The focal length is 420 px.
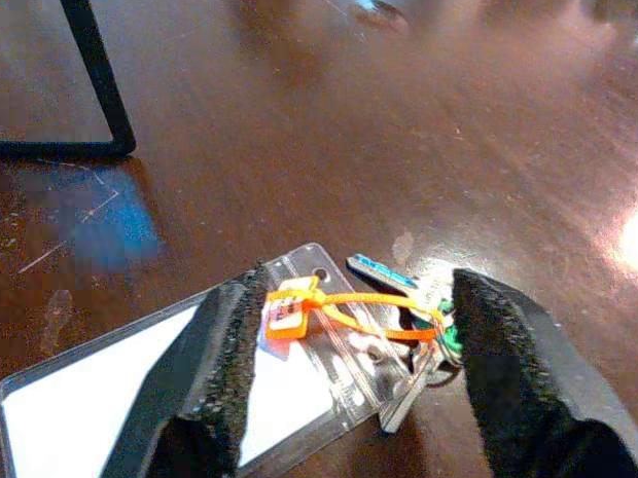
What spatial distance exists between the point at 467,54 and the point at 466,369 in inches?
9.15

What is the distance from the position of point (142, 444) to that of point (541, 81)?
0.951ft

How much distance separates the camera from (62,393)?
4.62 inches

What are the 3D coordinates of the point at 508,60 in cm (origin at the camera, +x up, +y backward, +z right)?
(11.8, -26.9, 12.4)

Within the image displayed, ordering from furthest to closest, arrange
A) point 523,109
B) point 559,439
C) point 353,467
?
point 523,109 > point 353,467 > point 559,439

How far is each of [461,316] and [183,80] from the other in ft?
0.62

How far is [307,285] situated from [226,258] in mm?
37

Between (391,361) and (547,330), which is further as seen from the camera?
(391,361)

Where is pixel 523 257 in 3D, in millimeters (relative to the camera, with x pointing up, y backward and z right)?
(-8, -175, 86)

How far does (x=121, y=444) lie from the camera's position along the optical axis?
0.212ft

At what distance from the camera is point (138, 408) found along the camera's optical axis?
0.229 ft

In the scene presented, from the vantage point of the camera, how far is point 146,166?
0.18 metres

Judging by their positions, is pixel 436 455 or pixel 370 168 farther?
pixel 370 168

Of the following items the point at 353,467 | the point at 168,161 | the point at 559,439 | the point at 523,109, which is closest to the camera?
the point at 559,439

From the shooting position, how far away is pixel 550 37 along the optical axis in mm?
291

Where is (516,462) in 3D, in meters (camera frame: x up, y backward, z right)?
(-0.040, -0.074, 0.035)

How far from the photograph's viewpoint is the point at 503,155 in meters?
0.22

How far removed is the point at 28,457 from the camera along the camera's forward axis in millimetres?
106

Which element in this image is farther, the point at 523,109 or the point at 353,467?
the point at 523,109

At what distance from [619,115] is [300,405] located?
0.841 feet

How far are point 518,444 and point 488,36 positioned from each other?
0.28 meters

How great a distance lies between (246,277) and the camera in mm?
105

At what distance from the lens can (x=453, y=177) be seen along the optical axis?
0.659ft
